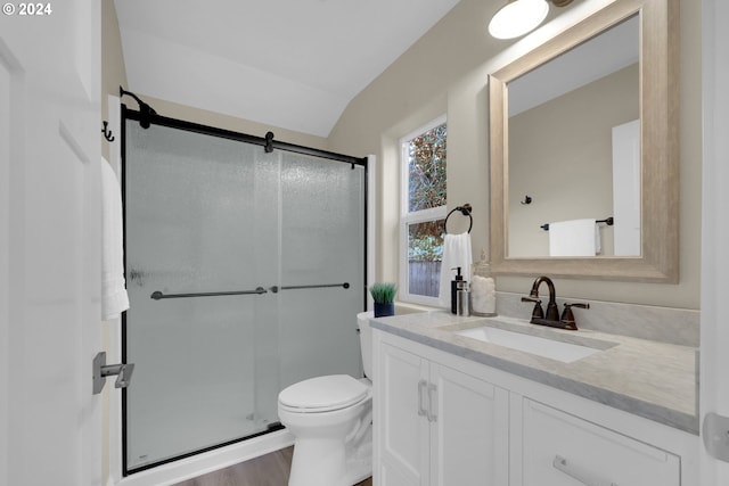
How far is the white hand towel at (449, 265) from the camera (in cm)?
161.7
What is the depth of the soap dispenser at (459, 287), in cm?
149.5
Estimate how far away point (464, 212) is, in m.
1.64
